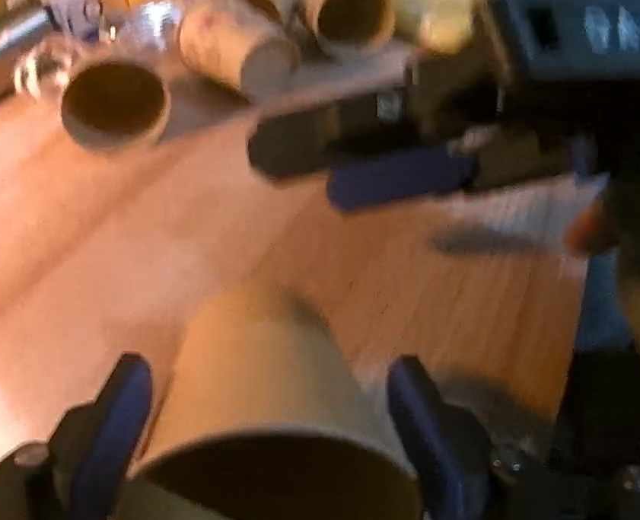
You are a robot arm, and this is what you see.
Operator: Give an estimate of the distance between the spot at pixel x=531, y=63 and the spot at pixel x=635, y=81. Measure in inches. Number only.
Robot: 1.2
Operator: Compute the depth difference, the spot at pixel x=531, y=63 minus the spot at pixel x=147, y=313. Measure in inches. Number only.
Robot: -5.1
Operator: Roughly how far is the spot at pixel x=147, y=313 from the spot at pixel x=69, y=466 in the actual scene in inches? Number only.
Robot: 5.5
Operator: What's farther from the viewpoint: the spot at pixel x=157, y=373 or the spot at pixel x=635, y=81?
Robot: spot at pixel x=157, y=373
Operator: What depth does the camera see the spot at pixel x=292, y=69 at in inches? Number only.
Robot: 13.1
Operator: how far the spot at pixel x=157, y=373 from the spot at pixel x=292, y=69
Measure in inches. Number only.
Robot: 9.8
